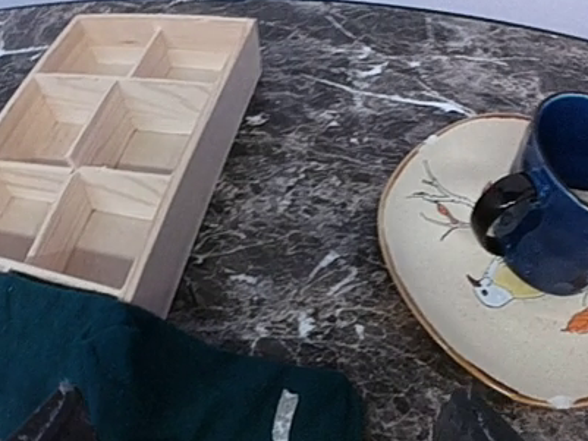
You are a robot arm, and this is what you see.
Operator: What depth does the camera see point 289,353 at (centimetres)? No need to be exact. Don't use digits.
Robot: twenty-seven centimetres
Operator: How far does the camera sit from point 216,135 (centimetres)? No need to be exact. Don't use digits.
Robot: thirty-two centimetres
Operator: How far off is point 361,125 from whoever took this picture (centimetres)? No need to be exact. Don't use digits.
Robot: thirty-six centimetres
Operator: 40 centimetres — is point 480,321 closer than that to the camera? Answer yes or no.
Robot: yes
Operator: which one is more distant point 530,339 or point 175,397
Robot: point 530,339
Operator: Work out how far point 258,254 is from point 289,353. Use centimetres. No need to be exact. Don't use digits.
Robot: seven centimetres
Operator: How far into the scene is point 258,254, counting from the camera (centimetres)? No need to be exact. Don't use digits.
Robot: thirty-one centimetres
